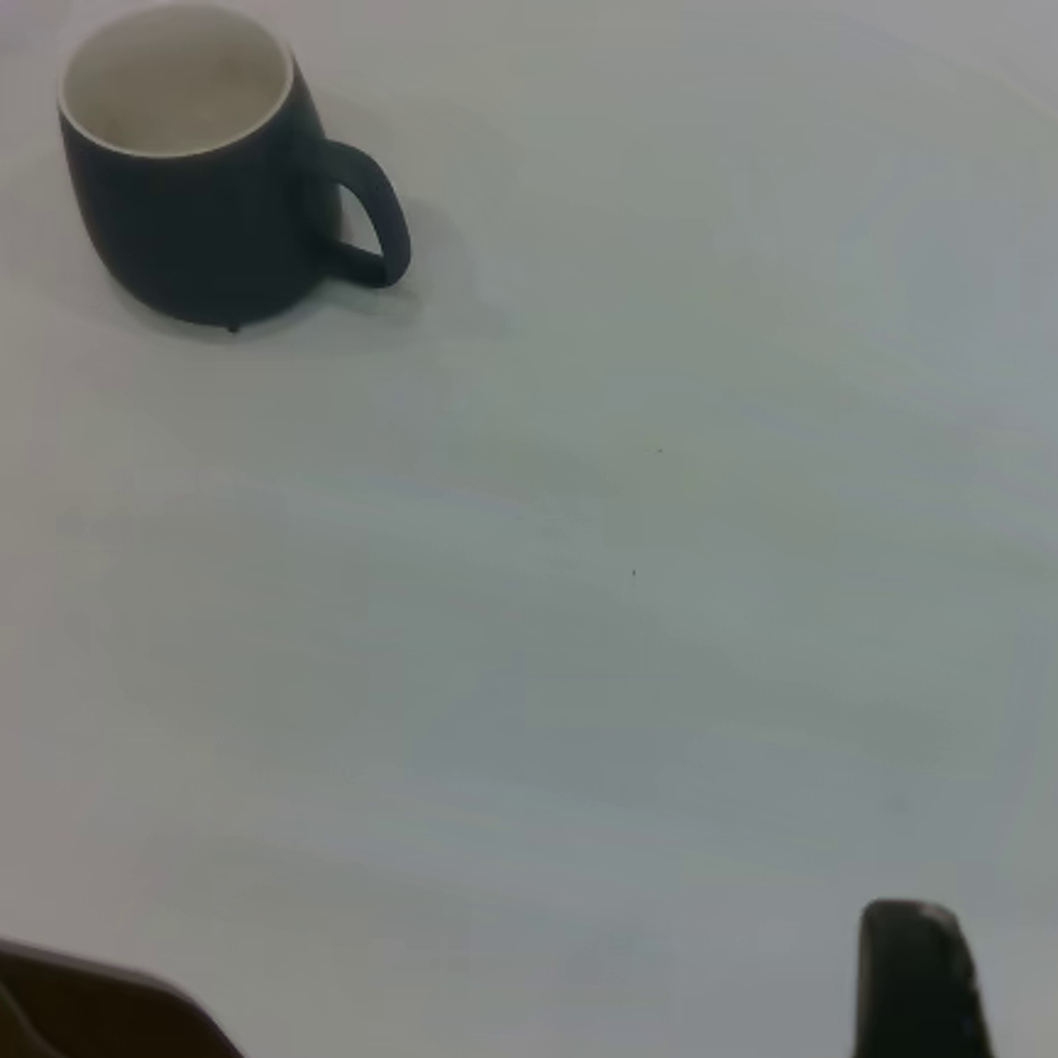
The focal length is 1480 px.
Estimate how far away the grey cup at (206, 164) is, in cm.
53.0
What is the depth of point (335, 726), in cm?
50.0
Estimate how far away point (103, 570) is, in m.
0.527
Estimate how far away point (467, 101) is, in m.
0.643
